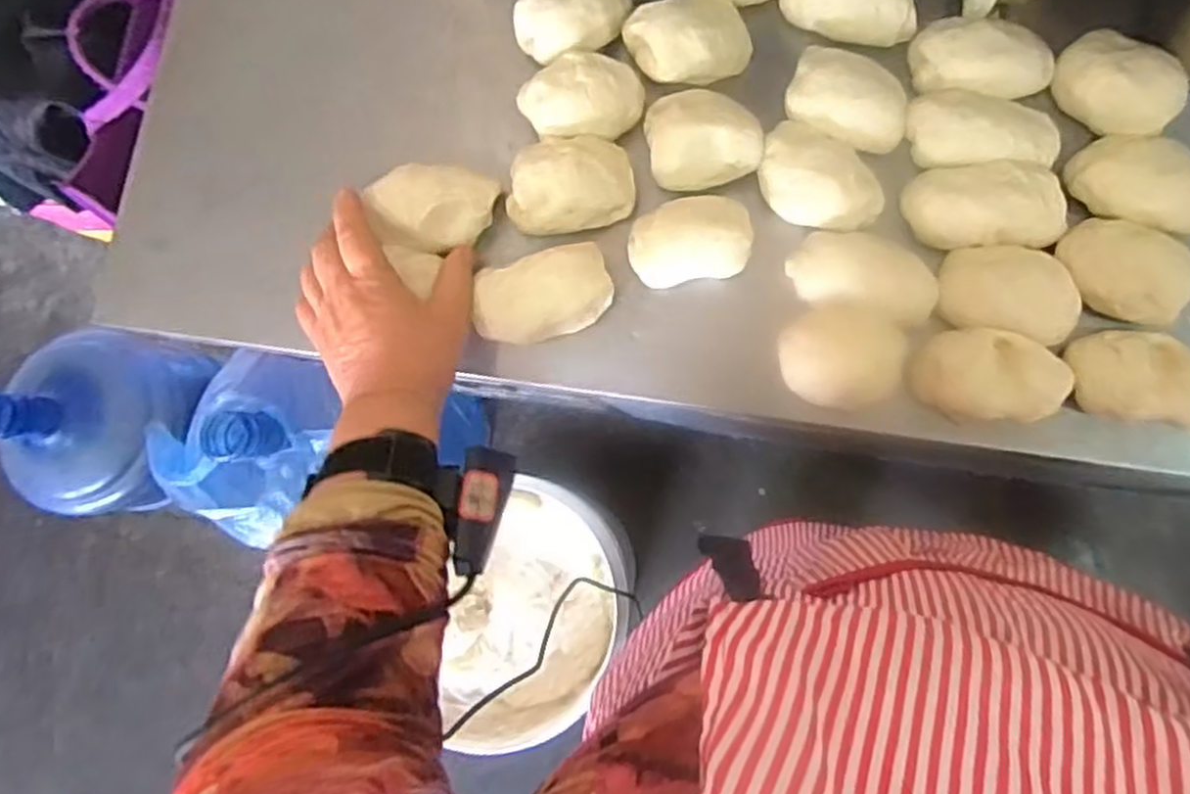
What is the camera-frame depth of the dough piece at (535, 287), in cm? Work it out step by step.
Edge pixels: (473, 320), (613, 280)
True size across the view ≈ 9.2 cm
Apparent size = √((613 - 473)² + (320 - 280)²) = 146 px
Focal length ≈ 770 px
Distance from the camera = focal length × true size / apparent size = 770 × 9.2 / 146 = 48.5 cm
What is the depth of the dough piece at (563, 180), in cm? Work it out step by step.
Edge pixels: (508, 187), (636, 187)
True size across the view ≈ 8.4 cm
Apparent size = 636 - 508 = 128 px
Distance from the camera = focal length × true size / apparent size = 770 × 8.4 / 128 = 50.5 cm
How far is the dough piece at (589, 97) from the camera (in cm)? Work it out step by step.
Edge pixels: (516, 97), (646, 97)
True size across the view ≈ 8.7 cm
Apparent size = 646 - 516 = 130 px
Distance from the camera = focal length × true size / apparent size = 770 × 8.7 / 130 = 51.5 cm
